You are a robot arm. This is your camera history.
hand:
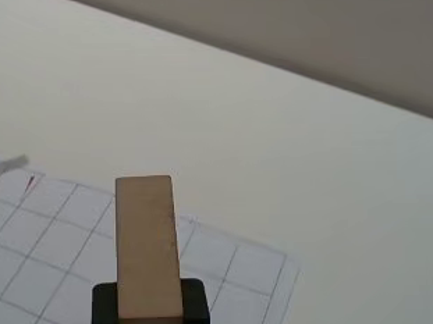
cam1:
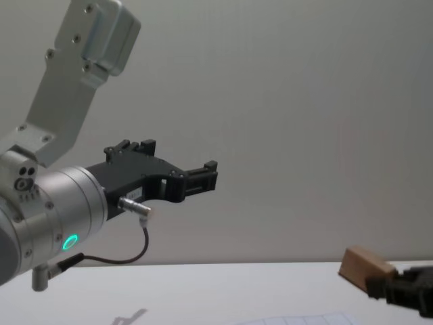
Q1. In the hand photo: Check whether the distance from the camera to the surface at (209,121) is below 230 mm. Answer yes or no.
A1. No.

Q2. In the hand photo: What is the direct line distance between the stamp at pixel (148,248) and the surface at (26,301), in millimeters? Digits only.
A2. 127

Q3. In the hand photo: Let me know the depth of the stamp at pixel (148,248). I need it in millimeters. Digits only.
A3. 161

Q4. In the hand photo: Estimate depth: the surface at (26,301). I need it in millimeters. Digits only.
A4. 257

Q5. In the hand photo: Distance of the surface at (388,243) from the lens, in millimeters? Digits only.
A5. 291

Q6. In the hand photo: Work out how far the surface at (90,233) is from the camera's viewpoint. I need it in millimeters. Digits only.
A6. 283

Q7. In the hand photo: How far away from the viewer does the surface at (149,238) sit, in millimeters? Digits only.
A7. 163

